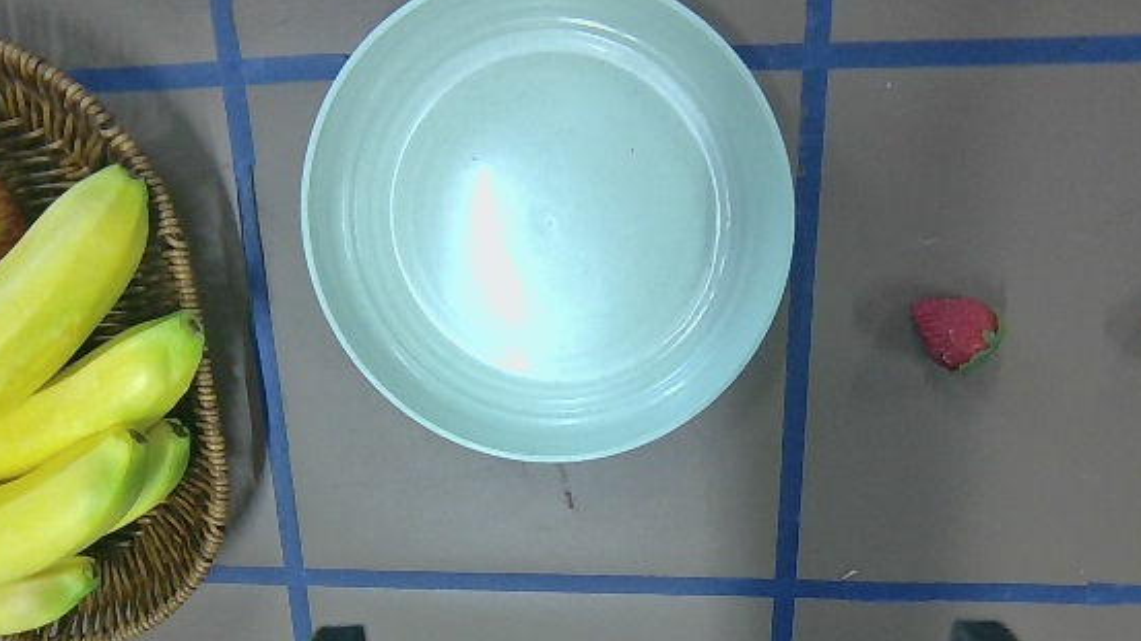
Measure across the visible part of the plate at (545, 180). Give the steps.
Physical span ≈ 19.7 cm
Edge pixels: (302, 211), (793, 211)
Span in pixels = 793 − 302 = 491 px
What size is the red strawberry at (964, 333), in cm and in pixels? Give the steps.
Physical span ≈ 3.1 cm
Edge pixels: (919, 333), (999, 333)
Span in pixels = 999 − 919 = 80 px
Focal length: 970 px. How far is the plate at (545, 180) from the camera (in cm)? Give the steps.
Distance from the camera = focal length × physical span / span in pixels = 970 × 19.7 / 491 = 38.9 cm
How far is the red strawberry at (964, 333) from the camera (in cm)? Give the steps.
Distance from the camera = focal length × physical span / span in pixels = 970 × 3.1 / 80 = 37.6 cm
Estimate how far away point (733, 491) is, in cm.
44.4
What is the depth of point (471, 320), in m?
0.420
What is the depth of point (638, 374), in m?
0.417
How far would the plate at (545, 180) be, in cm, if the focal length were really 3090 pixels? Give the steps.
Distance from the camera = focal length × physical span / span in pixels = 3090 × 19.7 / 491 = 124.0 cm
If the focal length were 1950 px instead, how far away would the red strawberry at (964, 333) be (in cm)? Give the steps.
Distance from the camera = focal length × physical span / span in pixels = 1950 × 3.1 / 80 = 75.6 cm
